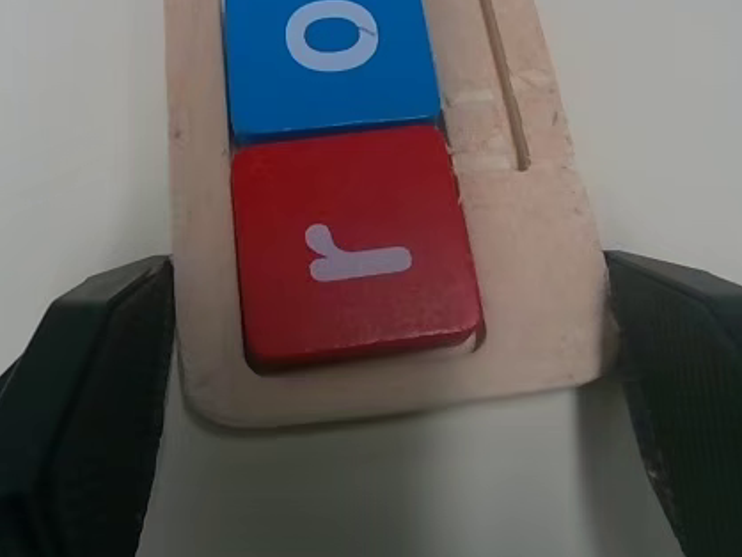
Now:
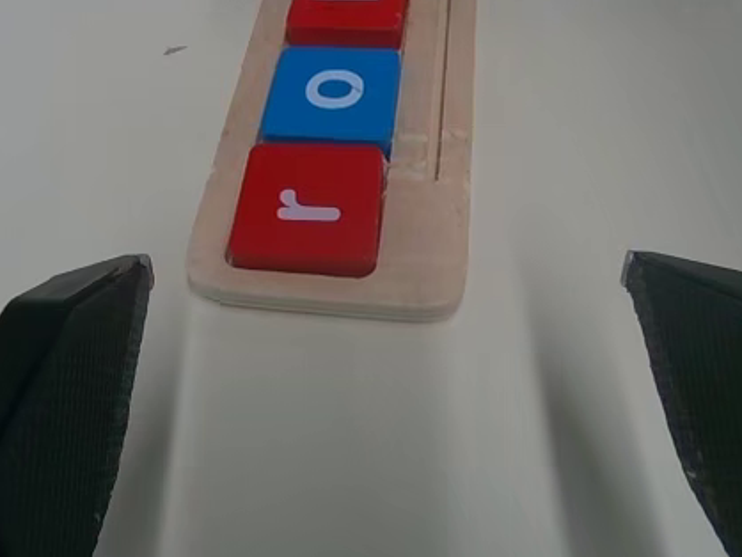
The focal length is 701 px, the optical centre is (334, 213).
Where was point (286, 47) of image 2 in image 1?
moved
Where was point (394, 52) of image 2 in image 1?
moved
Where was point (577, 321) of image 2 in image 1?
out of view
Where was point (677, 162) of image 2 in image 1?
out of view
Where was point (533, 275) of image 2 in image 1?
out of view
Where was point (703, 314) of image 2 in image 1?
on the gripper
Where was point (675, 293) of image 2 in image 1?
on the gripper
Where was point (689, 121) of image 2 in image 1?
out of view
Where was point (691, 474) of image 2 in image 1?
on the gripper
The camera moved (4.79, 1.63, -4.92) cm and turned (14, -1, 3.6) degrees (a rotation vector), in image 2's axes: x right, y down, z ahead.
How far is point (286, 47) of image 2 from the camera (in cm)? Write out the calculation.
Same point in image 1: it moved, so can't triangulate
Depth ≈ 16.9 cm
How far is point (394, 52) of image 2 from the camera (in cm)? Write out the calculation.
Same point in image 1: it moved, so can't triangulate
Depth ≈ 16.1 cm
